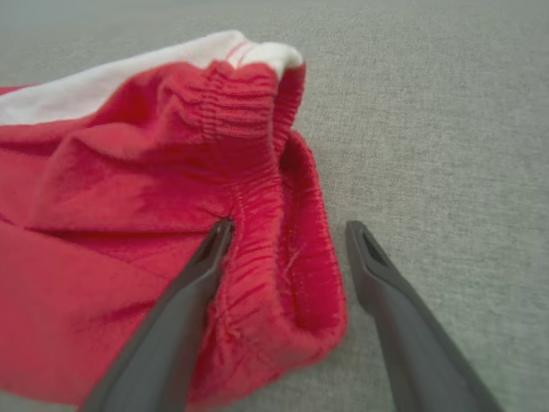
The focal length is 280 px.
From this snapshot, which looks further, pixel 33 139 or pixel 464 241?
pixel 33 139

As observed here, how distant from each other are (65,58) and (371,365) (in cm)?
31.2

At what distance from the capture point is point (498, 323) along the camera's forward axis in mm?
80

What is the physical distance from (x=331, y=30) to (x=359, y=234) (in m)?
0.164

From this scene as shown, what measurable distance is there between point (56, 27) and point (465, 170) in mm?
411

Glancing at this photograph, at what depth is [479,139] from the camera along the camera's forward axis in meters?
0.118

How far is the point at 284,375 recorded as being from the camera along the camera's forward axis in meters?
0.081

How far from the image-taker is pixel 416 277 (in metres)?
0.091

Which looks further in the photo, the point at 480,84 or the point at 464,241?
the point at 480,84

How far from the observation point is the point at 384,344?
7.2 centimetres

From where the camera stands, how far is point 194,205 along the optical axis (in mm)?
103

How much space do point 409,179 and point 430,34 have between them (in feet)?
0.406

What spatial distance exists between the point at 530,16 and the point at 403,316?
231 millimetres

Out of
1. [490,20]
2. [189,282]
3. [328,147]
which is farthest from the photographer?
[490,20]

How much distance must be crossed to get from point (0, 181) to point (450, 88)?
221mm

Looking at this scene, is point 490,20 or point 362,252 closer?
point 362,252

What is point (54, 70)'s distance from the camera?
22.7cm

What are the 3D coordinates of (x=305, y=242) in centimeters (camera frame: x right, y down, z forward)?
(1.1, 1.3, 9.7)

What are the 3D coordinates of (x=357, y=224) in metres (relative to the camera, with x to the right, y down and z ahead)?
(0.029, 0.007, 0.099)

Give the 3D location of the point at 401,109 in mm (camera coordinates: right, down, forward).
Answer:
(61, -46, 134)

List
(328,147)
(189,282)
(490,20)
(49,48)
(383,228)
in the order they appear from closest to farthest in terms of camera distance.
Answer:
(189,282) < (383,228) < (328,147) < (490,20) < (49,48)

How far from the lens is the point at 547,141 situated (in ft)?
0.369

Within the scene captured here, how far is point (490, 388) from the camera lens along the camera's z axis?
0.239 ft
